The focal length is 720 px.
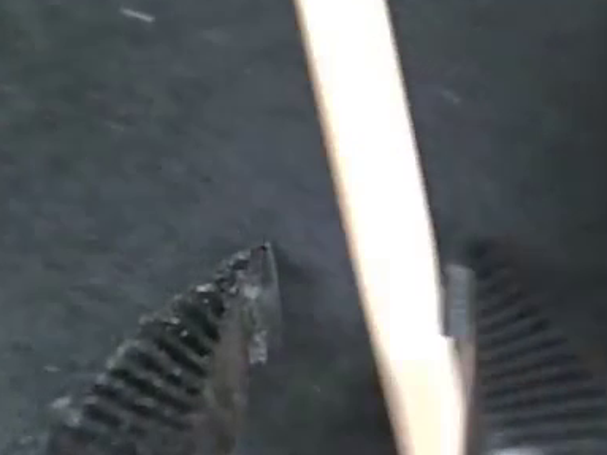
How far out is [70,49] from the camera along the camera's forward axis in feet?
0.345

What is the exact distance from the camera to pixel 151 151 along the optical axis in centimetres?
11.2

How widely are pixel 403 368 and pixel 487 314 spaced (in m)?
0.025

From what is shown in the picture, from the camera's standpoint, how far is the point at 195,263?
0.120 metres

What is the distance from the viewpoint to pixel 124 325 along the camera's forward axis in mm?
124

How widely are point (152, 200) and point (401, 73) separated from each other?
0.044 m

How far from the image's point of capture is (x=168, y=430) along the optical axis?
9.3 cm

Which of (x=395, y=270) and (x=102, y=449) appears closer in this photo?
(x=102, y=449)

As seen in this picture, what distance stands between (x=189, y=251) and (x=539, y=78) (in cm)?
6.3

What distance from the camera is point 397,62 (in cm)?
10.9

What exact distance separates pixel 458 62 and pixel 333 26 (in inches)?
0.81

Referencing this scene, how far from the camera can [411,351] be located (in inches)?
4.91

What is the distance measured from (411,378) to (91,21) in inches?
3.08

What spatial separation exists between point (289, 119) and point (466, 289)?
0.039 meters

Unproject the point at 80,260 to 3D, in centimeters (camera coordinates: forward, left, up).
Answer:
(11.9, 3.6, -0.5)

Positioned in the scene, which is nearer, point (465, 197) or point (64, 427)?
point (64, 427)

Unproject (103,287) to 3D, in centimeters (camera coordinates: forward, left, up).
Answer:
(12.1, 3.3, -1.0)

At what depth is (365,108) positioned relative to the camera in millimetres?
111

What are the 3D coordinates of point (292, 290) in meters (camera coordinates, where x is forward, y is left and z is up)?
(0.123, 0.002, -0.011)

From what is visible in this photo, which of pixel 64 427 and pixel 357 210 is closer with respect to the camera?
pixel 64 427

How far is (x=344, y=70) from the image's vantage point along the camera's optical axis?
0.108 meters
